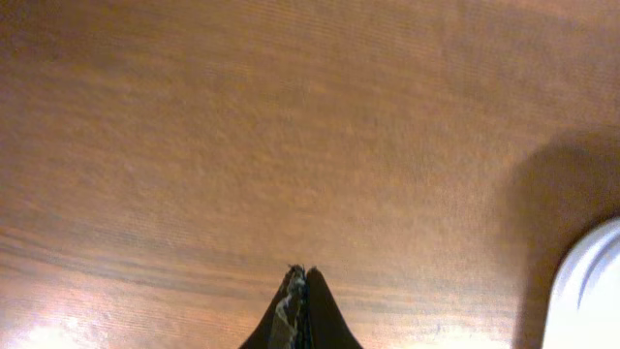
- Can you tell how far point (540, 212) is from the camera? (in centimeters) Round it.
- 26 cm.
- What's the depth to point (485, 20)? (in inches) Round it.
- 10 in.
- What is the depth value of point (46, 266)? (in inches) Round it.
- 9 in.
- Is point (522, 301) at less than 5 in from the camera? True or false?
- False.
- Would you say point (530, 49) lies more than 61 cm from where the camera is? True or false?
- False.
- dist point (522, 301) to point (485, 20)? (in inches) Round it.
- 9 in.
